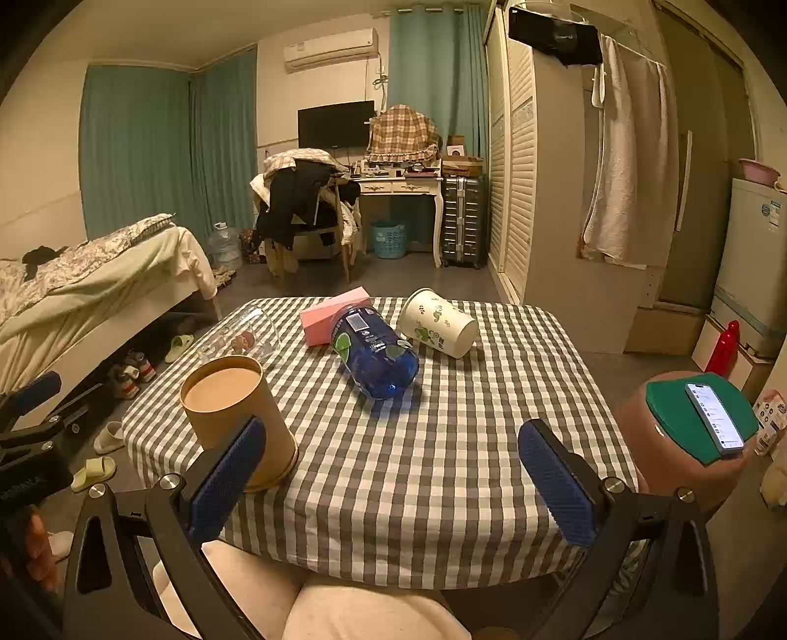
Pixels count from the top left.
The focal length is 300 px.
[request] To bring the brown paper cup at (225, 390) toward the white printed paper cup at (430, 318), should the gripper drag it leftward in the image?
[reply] No
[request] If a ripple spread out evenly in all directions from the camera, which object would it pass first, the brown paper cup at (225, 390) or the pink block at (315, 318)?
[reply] The brown paper cup
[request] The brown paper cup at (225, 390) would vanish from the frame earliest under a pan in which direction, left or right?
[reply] Right
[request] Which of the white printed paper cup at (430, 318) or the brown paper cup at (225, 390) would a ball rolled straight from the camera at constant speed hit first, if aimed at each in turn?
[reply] The brown paper cup
